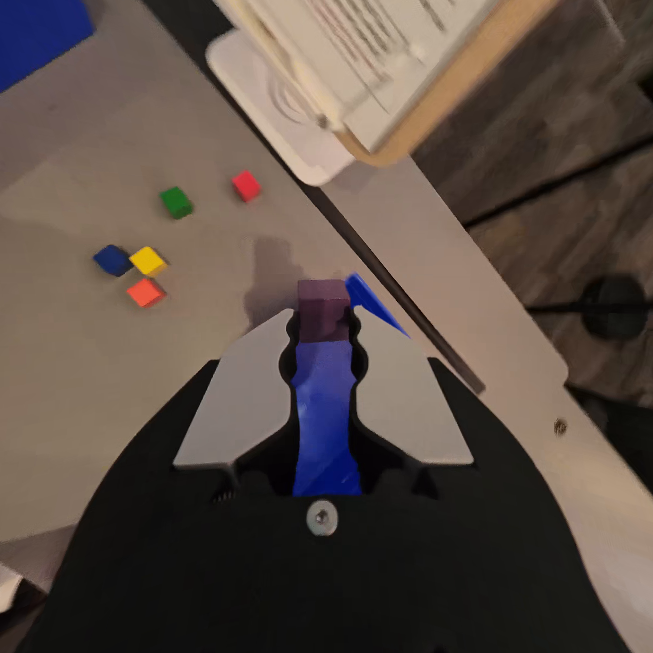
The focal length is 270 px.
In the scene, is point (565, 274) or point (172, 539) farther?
point (565, 274)

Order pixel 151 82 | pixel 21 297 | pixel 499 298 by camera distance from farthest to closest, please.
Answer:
pixel 499 298 > pixel 151 82 > pixel 21 297

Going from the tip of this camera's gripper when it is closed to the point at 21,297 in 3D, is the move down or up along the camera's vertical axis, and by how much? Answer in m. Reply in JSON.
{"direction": "up", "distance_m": 0.028}

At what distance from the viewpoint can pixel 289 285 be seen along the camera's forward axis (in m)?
0.395

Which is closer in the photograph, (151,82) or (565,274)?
(151,82)

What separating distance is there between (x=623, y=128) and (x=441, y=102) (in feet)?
7.649

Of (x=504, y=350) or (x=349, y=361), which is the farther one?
(x=504, y=350)

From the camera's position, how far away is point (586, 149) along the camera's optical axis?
4.952ft

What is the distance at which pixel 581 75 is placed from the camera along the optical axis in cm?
150.6

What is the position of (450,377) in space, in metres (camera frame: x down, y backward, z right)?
(0.016, -0.087, 0.039)

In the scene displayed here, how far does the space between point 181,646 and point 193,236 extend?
1.304 ft

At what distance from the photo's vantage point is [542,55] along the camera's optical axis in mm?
1441

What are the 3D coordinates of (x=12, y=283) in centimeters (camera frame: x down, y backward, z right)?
(-4.9, -31.7, -36.3)

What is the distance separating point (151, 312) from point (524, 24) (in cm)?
42.9

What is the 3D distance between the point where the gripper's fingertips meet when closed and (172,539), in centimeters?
11.0

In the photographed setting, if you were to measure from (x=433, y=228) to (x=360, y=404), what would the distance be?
449mm

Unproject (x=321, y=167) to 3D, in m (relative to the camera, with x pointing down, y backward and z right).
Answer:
(-0.234, -0.403, -0.007)

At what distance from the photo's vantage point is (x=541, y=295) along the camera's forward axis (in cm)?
142.0

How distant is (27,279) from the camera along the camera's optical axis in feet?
1.050

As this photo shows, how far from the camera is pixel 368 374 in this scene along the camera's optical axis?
8.8 cm

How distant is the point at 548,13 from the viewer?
1454mm

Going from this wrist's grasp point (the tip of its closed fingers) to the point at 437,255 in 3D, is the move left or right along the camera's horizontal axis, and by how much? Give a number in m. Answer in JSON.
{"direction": "right", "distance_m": 0.185}

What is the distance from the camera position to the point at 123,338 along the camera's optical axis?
0.344 metres

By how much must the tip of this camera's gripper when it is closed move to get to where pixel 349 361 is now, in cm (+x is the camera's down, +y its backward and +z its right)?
(5.8, -26.8, 3.6)

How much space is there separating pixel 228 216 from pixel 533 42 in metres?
2.083

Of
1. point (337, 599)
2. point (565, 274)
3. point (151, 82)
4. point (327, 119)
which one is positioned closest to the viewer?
point (337, 599)

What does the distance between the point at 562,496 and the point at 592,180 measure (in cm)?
179.8
